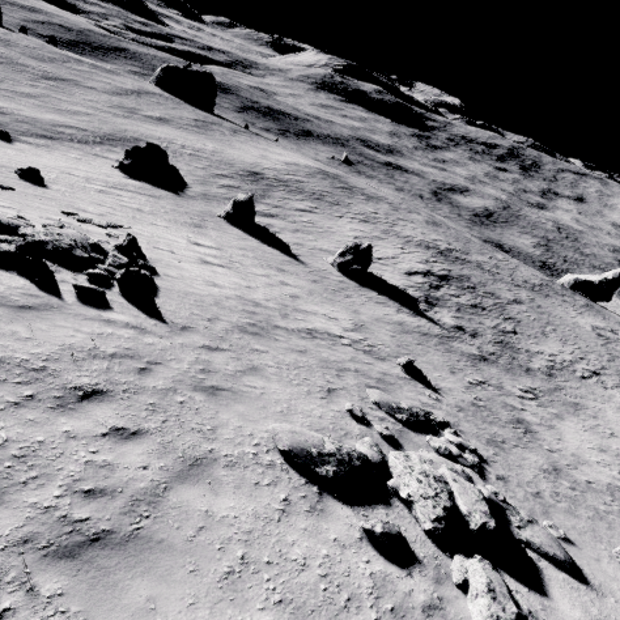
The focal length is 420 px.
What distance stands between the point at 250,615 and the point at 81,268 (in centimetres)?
1039

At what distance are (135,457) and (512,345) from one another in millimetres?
25937

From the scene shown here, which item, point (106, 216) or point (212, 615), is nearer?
point (212, 615)

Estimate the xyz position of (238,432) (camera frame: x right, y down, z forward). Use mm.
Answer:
(-1294, 2241, 7490)

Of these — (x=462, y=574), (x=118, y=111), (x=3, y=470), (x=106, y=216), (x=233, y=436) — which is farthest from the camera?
(x=118, y=111)

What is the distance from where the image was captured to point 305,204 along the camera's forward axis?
137 ft

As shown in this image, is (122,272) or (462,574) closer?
(462,574)

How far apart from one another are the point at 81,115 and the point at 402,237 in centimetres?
3727

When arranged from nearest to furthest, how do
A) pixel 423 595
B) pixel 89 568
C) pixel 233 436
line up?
pixel 89 568, pixel 423 595, pixel 233 436

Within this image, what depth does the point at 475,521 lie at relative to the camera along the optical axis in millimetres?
7345

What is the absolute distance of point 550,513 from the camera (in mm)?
10045

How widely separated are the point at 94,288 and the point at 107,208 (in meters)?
14.0

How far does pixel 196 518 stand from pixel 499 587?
453 centimetres

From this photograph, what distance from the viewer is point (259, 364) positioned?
35.2ft

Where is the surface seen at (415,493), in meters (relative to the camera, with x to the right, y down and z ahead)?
(1.93, 3.38, 7.43)

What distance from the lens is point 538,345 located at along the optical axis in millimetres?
28488

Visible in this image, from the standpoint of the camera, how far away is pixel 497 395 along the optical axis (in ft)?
59.4

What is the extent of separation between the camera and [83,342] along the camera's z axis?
26.9ft

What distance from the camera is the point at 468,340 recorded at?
24553mm

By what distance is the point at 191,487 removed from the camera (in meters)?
5.73

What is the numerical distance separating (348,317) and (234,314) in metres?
7.48

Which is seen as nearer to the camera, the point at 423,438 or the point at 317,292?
the point at 423,438

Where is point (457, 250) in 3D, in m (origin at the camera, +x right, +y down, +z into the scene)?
(16.26, -6.43, 46.62)
